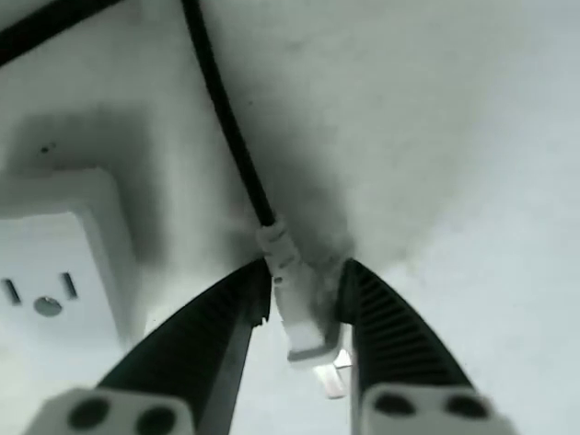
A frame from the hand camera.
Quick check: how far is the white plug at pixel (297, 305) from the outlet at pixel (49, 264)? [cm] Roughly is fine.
5 centimeters

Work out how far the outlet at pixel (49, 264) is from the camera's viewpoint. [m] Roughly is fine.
0.08 meters

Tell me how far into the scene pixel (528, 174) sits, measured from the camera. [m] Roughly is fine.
0.11 meters

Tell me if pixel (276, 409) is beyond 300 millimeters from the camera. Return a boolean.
false

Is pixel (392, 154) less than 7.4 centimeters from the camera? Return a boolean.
false

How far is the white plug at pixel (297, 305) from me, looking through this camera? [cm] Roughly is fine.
10 centimeters

